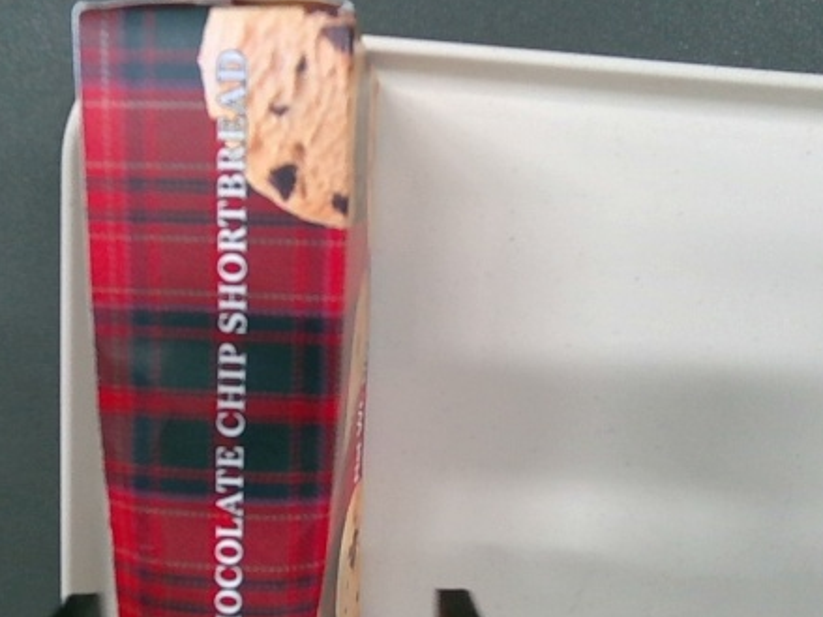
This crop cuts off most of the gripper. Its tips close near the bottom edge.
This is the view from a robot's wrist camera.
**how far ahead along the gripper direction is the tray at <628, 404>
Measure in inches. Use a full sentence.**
Projected onto the approach axis, the distance from the fingertips to the tray at <628, 404> comes to 1.5 in.

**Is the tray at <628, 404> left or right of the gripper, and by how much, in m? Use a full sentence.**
The side offset from the fingertips to the tray at <628, 404> works out to 0.097 m to the right.

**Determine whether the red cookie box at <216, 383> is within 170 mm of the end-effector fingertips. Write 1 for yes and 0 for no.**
1

